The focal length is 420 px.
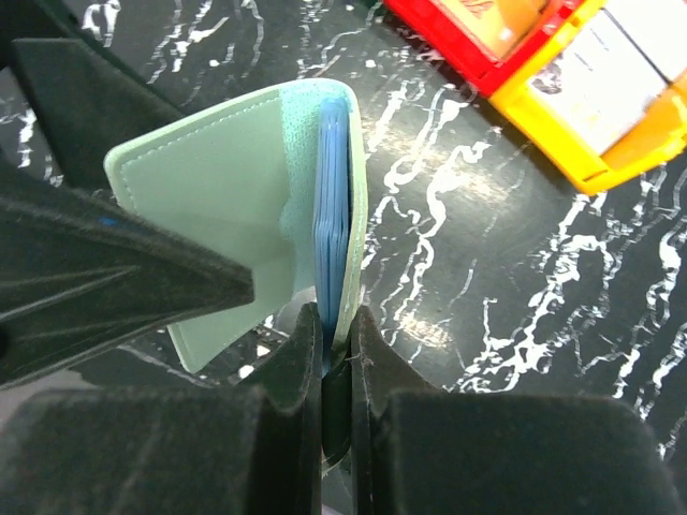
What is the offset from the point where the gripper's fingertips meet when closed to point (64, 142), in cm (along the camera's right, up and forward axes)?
(-11.0, 6.8, 1.8)

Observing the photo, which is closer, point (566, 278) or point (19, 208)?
point (19, 208)

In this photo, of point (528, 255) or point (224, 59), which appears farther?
point (528, 255)

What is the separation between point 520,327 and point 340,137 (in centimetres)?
33.7

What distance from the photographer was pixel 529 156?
0.37 meters

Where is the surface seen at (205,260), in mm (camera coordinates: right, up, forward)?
(-40, 0, 122)

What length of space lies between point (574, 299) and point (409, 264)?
161mm

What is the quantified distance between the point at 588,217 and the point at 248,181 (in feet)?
1.14

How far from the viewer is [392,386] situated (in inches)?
3.15

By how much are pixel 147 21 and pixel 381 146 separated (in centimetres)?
23.0

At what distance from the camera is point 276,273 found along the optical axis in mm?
184

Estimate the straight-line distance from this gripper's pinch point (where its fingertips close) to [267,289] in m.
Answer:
0.05

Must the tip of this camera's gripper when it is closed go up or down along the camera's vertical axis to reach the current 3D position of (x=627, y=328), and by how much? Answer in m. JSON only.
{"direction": "down", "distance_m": 0.044}

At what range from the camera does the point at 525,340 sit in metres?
0.40

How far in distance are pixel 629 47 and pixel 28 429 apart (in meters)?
0.44

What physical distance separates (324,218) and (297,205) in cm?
5.1

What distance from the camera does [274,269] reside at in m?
0.18

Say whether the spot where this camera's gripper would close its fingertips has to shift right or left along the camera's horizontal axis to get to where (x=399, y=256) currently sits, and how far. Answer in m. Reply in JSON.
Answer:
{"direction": "right", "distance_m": 0.053}

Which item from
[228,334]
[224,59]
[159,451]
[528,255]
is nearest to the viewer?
[159,451]

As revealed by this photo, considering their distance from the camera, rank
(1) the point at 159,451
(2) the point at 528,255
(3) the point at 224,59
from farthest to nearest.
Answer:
(2) the point at 528,255, (3) the point at 224,59, (1) the point at 159,451

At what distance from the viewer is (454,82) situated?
1.194 feet

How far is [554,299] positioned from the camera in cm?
39.6

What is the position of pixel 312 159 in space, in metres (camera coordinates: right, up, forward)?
(-0.011, 0.038, 0.155)

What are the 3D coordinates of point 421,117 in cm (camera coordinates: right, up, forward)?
(6.8, 12.7, 37.0)

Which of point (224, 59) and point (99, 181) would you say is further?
point (224, 59)

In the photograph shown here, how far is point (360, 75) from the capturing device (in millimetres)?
365

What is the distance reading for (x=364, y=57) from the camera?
1.188 ft
